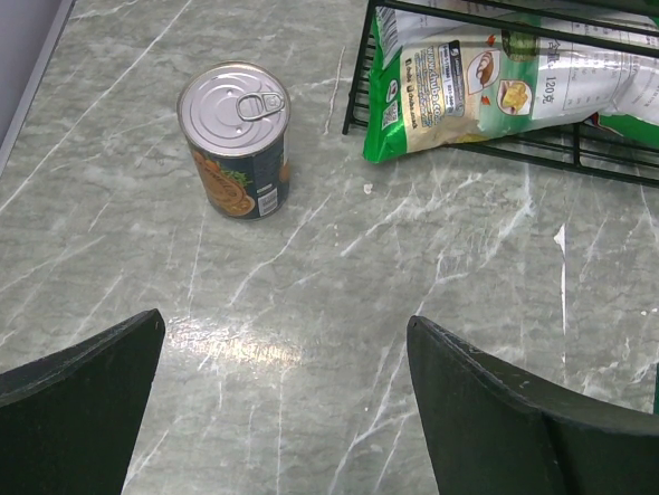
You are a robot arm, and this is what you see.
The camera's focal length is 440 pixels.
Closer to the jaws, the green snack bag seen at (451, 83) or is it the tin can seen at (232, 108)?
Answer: tin can
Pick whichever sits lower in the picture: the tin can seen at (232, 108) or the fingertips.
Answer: the fingertips
